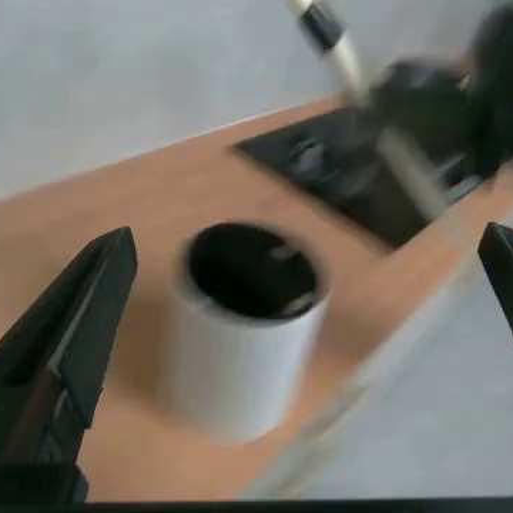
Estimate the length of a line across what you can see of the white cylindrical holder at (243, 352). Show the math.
Physical size ~ 24.4 cm
Opposite edges: (233, 442), (259, 225)
Apparent size = sqrt((259 - 233)**2 + (442 - 225)**2) = 219 px
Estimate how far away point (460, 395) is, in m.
1.64
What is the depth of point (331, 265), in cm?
80.2
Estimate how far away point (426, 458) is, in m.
1.46
